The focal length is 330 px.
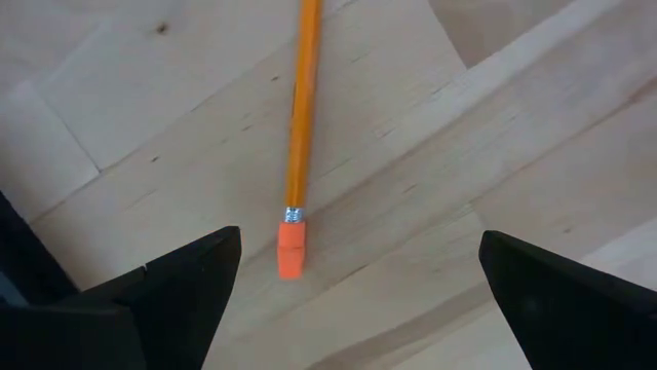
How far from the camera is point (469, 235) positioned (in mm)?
140

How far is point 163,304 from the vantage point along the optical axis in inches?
2.61

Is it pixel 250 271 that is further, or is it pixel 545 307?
pixel 250 271

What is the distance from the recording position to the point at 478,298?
0.144m

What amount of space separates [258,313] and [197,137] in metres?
0.080

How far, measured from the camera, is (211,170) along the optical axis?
0.138 m

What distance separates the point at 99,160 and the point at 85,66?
38 millimetres

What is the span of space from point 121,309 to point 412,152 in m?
0.111

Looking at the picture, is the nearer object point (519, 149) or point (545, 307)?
point (545, 307)

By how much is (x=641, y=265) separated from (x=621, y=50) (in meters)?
0.090

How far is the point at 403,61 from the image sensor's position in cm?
13.1

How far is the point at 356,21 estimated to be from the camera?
5.07 inches

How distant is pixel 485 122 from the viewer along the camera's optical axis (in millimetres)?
134

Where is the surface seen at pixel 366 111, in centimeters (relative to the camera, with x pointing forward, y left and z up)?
(13.4, -1.4, 3.1)

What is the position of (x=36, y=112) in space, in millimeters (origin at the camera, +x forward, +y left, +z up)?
(135, 121, 31)

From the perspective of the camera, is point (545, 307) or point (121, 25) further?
point (121, 25)

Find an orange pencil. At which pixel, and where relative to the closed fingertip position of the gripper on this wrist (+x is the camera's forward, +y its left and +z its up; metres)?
(300, 114), offset (0.020, 0.022, 0.048)

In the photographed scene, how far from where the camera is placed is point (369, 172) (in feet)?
0.450
